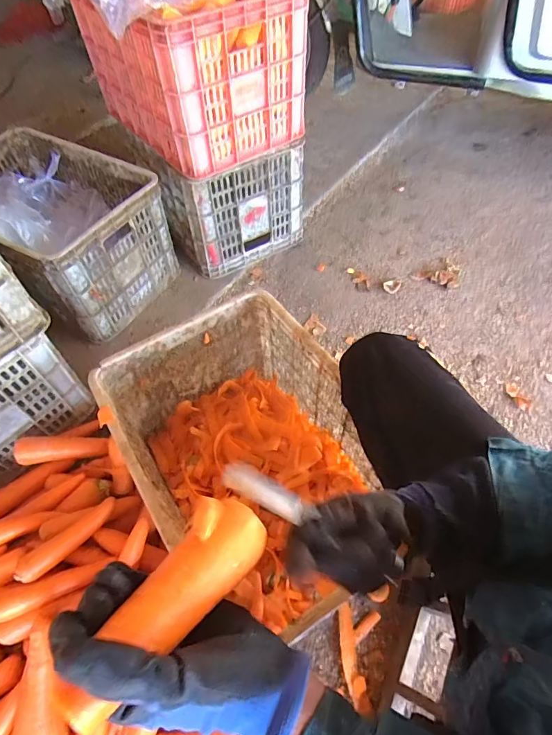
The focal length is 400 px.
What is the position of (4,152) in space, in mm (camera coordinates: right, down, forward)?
(-766, -607, 1179)

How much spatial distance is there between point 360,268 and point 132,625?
1.127 metres

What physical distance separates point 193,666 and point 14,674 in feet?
2.209

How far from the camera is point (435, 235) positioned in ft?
4.246

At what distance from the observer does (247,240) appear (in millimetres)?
1183

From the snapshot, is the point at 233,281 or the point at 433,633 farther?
the point at 233,281

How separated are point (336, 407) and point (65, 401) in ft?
1.934

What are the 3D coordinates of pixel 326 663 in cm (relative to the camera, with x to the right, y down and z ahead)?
(8.4, 49.3, 65.2)

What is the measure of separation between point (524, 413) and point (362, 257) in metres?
0.631

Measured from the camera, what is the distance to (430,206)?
137.8 centimetres

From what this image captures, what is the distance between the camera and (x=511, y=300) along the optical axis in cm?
110.8

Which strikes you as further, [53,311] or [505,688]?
[53,311]

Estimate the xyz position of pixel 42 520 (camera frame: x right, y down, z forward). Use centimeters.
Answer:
(-43.5, 28.7, 74.9)

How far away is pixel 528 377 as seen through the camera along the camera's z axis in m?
0.958

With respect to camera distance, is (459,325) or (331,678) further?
(459,325)

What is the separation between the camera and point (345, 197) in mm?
1431

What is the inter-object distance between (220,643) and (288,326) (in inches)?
21.46

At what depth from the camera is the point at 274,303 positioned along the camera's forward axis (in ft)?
2.484

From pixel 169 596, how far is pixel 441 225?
4.472 feet

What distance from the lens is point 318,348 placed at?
689mm

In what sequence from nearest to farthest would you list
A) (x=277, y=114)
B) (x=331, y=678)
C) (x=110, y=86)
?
(x=331, y=678), (x=277, y=114), (x=110, y=86)

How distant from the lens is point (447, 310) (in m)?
1.092

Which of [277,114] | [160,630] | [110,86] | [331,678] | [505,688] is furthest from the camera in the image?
[110,86]
